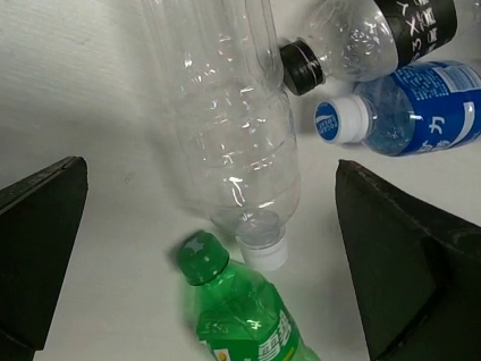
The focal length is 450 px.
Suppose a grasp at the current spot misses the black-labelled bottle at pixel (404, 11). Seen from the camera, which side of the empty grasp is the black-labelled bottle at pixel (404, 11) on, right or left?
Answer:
right
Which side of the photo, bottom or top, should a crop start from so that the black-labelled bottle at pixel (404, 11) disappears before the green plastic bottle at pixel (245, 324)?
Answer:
top
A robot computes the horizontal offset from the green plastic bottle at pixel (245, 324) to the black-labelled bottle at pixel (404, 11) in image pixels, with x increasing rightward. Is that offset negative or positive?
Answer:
positive
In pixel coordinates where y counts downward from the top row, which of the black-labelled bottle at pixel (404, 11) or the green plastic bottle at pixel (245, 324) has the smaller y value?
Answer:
the black-labelled bottle
